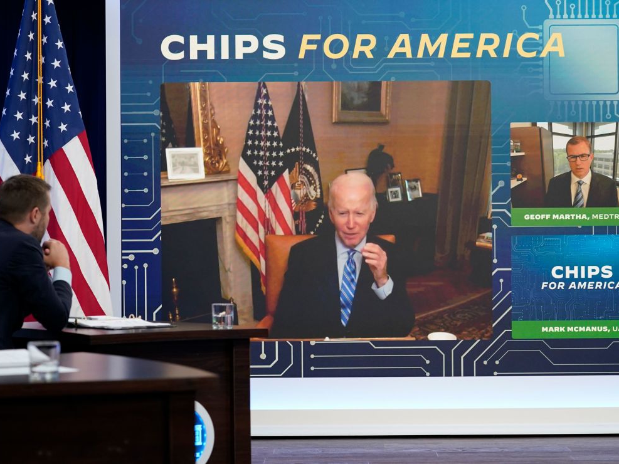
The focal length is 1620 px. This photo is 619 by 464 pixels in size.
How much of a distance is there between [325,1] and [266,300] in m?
1.82

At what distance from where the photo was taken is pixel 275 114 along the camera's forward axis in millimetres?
9633

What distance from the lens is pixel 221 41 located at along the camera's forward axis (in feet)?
31.8

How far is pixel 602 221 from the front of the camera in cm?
965

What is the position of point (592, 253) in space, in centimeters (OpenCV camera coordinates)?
(168, 13, 964)

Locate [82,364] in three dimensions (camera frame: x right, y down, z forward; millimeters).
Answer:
(-630, 368, 4504)

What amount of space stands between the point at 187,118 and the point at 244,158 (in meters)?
0.42

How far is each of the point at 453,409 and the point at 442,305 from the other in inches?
24.4

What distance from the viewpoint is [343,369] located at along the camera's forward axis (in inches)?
379

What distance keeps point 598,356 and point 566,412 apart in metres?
0.39

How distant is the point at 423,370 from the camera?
9656 millimetres

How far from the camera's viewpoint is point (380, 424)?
378 inches

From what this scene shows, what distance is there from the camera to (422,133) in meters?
9.62

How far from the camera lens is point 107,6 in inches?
379

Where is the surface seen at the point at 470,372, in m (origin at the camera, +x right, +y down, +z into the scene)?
(0.96, 0.84, 9.69)

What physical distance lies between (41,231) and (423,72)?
395 cm

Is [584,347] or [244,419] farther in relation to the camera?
[584,347]

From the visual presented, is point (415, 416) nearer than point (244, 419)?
No

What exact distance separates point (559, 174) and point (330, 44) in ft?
5.13

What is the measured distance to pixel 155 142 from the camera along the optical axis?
31.6ft
